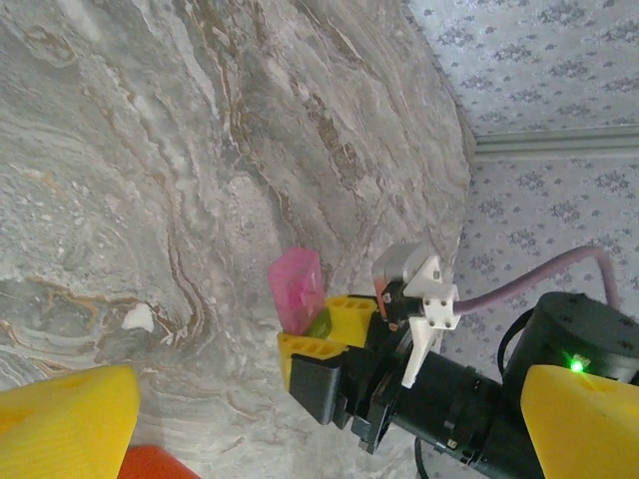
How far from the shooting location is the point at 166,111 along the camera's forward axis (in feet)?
0.830

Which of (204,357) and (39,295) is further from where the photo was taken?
(204,357)

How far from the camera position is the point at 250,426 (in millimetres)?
341

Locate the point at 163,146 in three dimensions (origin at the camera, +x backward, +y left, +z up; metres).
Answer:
(-0.253, 0.105, 0.061)

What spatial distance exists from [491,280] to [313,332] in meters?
0.568

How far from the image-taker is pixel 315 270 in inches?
11.22

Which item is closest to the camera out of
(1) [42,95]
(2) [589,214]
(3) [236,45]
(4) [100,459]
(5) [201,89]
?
(4) [100,459]

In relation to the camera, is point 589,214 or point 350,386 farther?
point 589,214

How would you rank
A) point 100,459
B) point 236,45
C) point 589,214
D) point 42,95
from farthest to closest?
point 589,214
point 236,45
point 42,95
point 100,459

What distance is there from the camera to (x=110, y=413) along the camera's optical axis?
80 mm

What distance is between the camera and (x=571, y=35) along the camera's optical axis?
50.4cm

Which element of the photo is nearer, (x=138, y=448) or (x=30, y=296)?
(x=30, y=296)

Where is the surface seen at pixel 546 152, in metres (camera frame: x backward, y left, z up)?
(-0.747, -0.427, 0.169)

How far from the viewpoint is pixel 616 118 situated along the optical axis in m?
0.652

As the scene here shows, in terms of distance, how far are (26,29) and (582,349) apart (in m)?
0.314

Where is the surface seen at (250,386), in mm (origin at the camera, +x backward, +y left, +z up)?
(-336, 64, -126)

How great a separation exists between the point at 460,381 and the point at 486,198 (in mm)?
630

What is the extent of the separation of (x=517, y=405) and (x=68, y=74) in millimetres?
310

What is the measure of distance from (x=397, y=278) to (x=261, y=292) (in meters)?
0.149

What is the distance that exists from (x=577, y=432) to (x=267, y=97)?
1.007 ft

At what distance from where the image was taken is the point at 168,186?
25.9cm

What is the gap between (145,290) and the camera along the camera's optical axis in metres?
0.253

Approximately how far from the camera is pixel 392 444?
583mm
